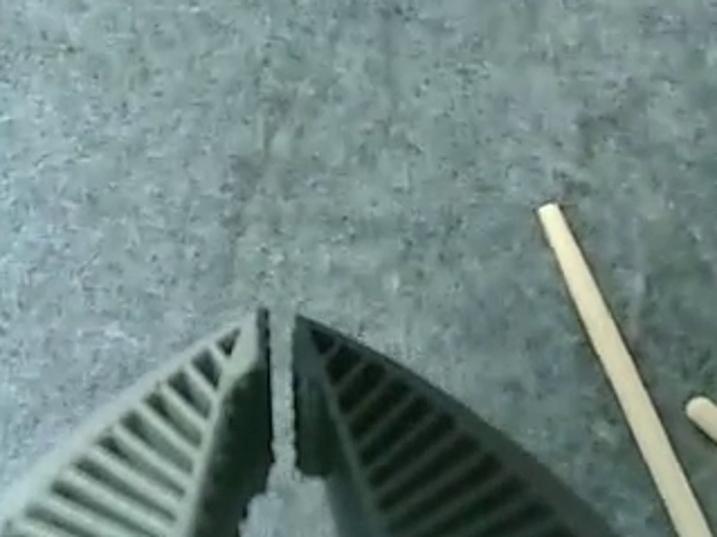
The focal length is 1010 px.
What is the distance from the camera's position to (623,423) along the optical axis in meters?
0.210

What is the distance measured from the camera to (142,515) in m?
0.096

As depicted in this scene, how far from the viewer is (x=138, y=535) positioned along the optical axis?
0.094 metres

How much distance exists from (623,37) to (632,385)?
80mm

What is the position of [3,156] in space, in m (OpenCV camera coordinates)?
(-0.080, -0.025, 0.227)

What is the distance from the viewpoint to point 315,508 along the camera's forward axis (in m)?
0.207

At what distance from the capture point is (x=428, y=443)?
0.353ft

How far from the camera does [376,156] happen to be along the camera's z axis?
0.225 meters

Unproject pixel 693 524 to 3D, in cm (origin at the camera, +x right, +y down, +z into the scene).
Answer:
(6.5, 4.9, 20.3)

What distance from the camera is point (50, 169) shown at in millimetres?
226

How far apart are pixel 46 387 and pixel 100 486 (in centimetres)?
12.1

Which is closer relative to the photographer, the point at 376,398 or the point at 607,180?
the point at 376,398

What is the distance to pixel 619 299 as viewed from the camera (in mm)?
216

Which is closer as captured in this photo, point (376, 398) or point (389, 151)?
point (376, 398)

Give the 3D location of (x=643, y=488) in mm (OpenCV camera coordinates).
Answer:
(57, 43, 207)

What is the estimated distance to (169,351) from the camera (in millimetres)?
215

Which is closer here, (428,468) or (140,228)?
(428,468)

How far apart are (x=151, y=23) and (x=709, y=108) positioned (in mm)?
129

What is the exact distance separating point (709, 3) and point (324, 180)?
0.099 m

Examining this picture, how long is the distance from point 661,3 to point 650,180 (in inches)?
1.73
